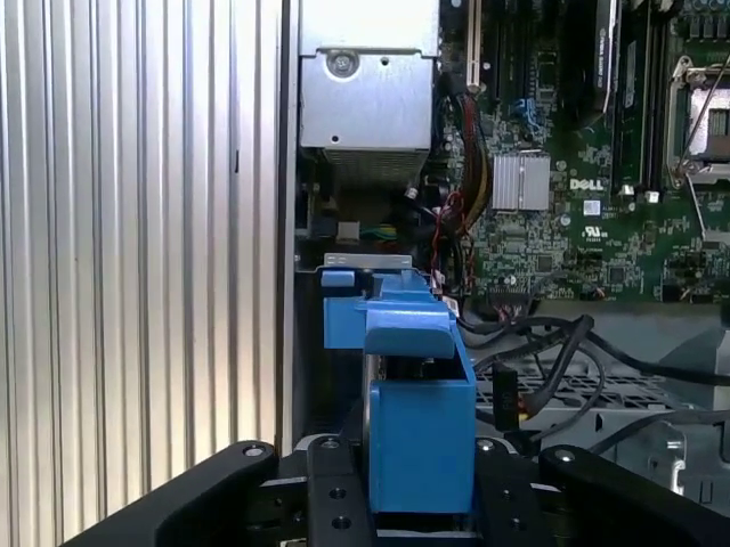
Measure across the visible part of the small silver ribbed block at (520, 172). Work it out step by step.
Physical size ≈ 4.5 cm
Edge pixels: (520, 152), (520, 210)
Apparent size = 210 - 152 = 58 px
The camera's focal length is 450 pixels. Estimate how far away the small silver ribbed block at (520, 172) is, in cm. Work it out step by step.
Distance = focal length · physical size / apparent size = 450 · 4.5 / 58 = 34.9 cm
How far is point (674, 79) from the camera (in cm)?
34.8
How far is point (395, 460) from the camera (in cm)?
9.7
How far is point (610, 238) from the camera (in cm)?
35.9
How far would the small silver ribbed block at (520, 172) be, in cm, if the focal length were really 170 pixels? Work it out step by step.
Distance = focal length · physical size / apparent size = 170 · 4.5 / 58 = 13.2 cm
